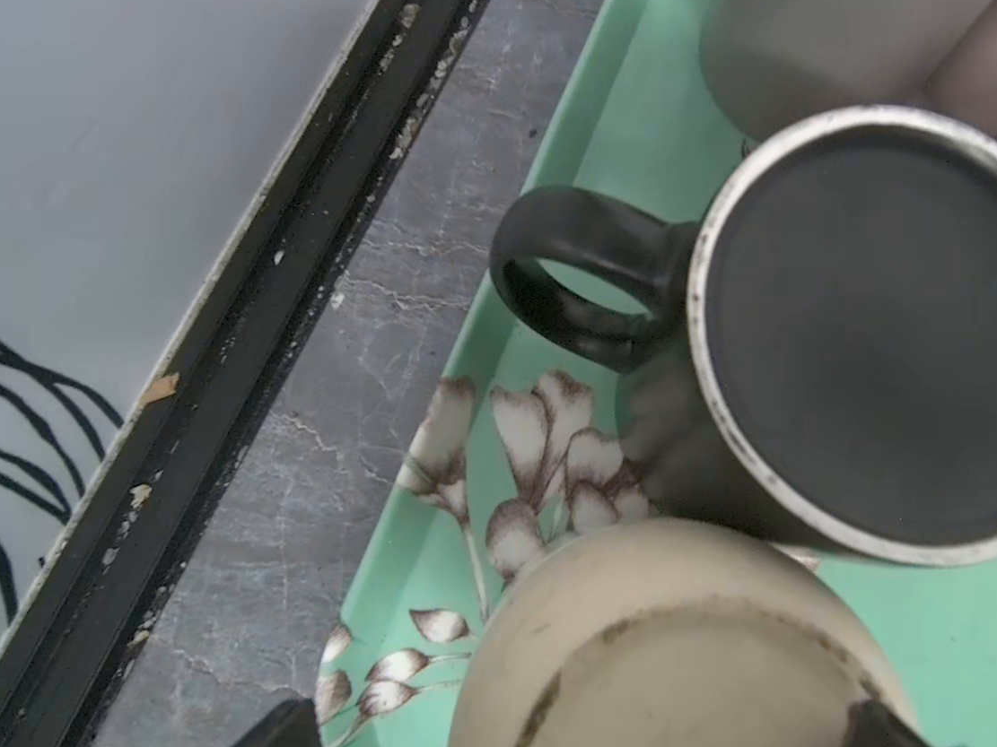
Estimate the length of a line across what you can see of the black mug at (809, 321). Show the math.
Real span ≈ 7.0 cm
Edges: (762, 144), (872, 556)
Apparent span = √((872 − 762)² + (556 − 144)²) = 426 px
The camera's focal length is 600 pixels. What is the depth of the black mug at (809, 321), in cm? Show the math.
Depth = focal length × real span ÷ apparent span = 600 × 7.0 ÷ 426 = 9.9 cm
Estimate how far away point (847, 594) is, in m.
0.191
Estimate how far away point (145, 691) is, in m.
0.176
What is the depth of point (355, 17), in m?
0.272
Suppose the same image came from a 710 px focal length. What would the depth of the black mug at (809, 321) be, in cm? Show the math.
Depth = focal length × real span ÷ apparent span = 710 × 7.0 ÷ 426 = 11.7 cm
